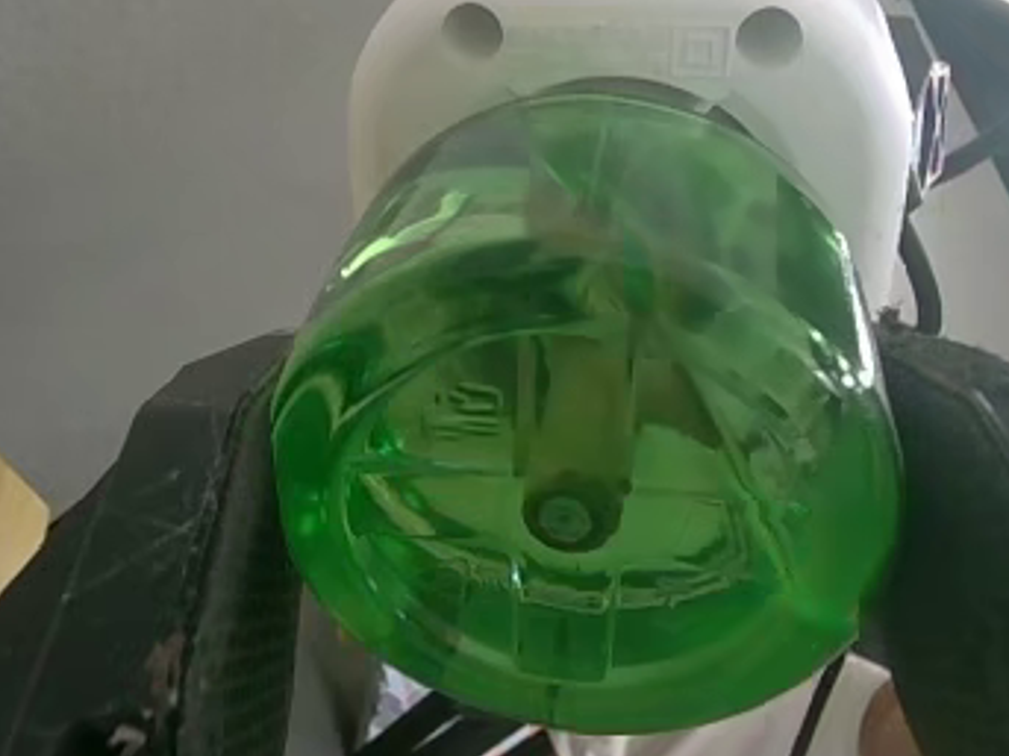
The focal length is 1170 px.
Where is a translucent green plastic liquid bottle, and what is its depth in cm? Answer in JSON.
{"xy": [589, 469], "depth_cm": 7.9}
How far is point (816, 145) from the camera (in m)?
0.106
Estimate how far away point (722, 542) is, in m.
0.079
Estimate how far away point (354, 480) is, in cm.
8.1
